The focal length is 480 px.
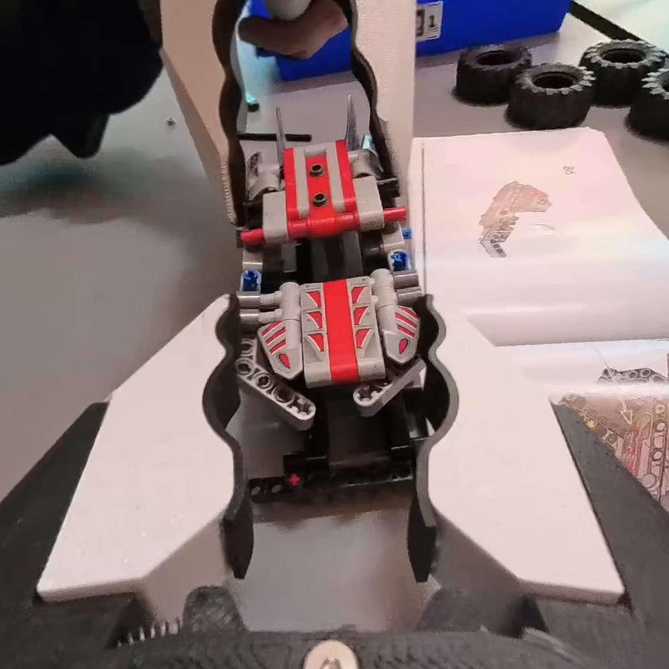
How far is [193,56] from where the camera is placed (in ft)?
0.549

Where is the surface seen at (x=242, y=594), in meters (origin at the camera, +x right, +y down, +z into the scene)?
(-0.033, 0.093, 0.167)

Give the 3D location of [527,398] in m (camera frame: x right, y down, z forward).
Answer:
(0.038, 0.013, 0.092)

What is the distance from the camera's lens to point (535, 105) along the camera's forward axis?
331mm

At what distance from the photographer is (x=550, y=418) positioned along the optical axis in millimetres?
88

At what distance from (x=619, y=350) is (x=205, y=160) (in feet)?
0.577

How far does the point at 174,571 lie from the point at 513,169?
318mm

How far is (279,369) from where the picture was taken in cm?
14.3

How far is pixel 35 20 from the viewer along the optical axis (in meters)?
0.268

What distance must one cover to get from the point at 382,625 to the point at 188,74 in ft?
0.654

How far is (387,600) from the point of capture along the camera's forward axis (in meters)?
0.160

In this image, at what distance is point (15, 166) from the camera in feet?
1.329

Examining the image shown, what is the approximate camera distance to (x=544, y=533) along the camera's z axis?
68mm

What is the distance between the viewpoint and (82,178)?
0.377 meters

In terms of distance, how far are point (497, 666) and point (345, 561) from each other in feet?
0.428

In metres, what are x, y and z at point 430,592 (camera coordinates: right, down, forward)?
(0.033, 0.088, 0.161)
